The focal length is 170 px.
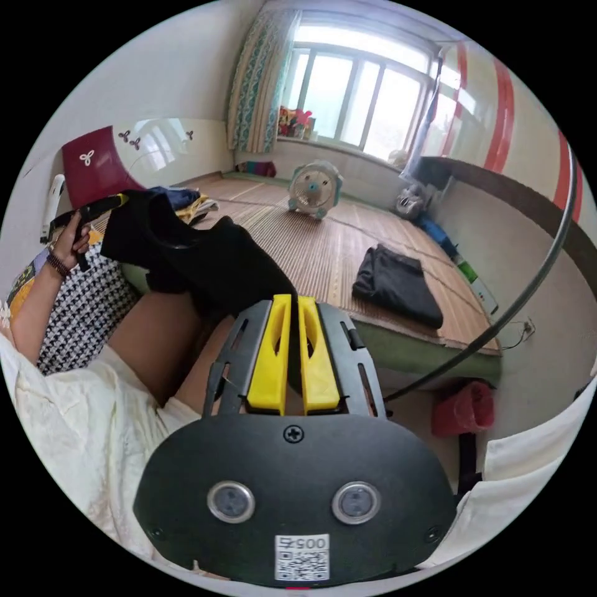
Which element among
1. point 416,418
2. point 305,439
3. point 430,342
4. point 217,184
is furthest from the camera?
point 217,184

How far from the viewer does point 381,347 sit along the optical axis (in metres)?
0.604

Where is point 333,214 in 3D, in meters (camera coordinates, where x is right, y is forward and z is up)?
(0.274, 1.343, 0.724)

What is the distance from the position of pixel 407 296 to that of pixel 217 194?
1.722m

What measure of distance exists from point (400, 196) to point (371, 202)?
442 mm

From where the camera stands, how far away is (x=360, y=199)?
215.5cm

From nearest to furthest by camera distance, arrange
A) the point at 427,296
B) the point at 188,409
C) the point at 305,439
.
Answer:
the point at 305,439 → the point at 188,409 → the point at 427,296

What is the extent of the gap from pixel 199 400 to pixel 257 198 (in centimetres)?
155.3

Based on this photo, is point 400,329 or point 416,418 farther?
point 416,418

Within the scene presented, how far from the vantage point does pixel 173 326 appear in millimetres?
408

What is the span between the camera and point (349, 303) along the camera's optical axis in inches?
25.76

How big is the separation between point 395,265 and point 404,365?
0.500 m

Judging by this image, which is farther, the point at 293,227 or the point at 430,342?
the point at 293,227

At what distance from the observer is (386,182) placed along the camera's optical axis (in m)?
1.940

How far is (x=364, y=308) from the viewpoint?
649 mm

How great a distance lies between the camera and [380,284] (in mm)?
665

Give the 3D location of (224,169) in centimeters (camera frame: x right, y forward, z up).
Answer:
(-107.1, 189.7, 184.9)

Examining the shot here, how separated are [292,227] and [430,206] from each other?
2331 millimetres

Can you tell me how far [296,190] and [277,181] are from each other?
1.163 metres

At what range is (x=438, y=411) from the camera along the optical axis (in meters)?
0.918

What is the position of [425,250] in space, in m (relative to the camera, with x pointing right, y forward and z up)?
(1.098, 1.264, 0.448)

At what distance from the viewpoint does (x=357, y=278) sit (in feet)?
2.370

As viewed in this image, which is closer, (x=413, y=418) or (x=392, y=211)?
(x=413, y=418)
